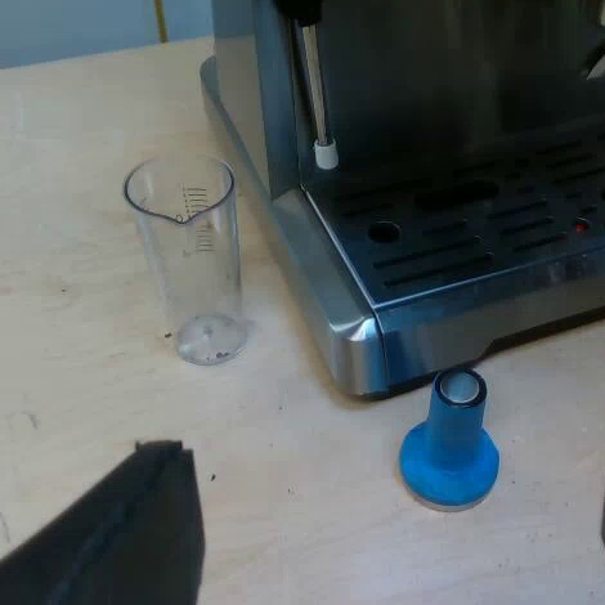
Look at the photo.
From the image, the width of the blue tamper is estimated at 0.04 m.
The actual distance between the espresso machine at pixel (474,180) and the blue tamper at pixel (449,444) is close to 0.19 m.
Looking through the camera, the espresso machine is about 0.48 m away.
